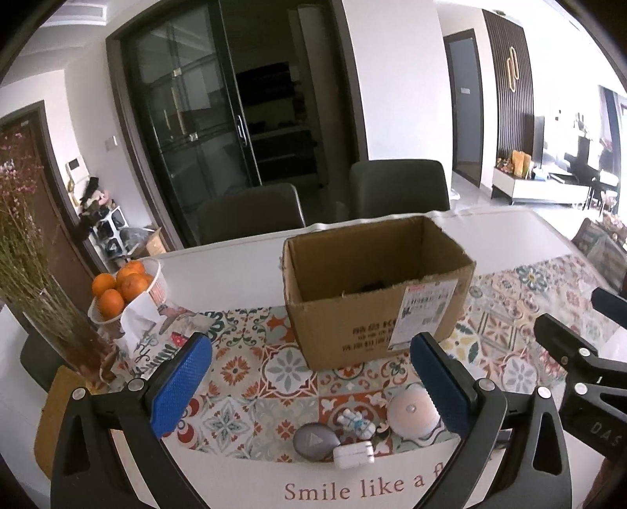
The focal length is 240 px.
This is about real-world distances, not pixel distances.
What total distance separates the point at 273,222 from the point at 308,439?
0.623 meters

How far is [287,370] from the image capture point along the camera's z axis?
0.356 meters

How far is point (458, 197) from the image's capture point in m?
1.755

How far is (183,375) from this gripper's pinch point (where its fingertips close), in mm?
72

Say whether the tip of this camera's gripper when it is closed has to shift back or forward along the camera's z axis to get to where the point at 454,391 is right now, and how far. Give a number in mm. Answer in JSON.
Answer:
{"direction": "back", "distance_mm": 65}

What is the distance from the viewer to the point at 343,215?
181.9cm

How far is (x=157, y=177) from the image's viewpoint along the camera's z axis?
145.5 centimetres

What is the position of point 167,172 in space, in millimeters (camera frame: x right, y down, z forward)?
(-1054, -693, 1443)

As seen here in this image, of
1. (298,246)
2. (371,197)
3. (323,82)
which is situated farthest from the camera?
(323,82)

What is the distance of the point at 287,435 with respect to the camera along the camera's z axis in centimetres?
27.2

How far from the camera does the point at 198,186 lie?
1560 mm

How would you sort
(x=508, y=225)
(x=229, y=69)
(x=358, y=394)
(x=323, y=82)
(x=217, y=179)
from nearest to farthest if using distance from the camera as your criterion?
(x=358, y=394)
(x=508, y=225)
(x=229, y=69)
(x=323, y=82)
(x=217, y=179)

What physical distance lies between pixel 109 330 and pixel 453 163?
4.213 meters

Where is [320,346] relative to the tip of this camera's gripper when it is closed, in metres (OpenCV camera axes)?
(0.012, 0.067, 0.164)

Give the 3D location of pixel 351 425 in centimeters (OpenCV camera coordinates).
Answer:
(5.1, 20.2, 25.5)

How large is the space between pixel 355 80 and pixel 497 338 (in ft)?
4.544

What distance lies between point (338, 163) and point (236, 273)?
129.1cm

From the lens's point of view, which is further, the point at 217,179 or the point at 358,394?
the point at 217,179

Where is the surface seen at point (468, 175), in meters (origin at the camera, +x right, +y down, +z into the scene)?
(2.283, -1.328, 2.779)

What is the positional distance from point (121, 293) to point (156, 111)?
148.2cm

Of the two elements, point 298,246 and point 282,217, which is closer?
point 298,246

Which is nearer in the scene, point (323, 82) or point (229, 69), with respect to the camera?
point (229, 69)

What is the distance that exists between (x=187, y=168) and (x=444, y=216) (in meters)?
1.624

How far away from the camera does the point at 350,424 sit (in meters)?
0.256

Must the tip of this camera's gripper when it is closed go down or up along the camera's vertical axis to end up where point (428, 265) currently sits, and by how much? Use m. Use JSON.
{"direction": "up", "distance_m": 0.036}

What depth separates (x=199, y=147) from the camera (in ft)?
4.504

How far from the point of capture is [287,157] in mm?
2397
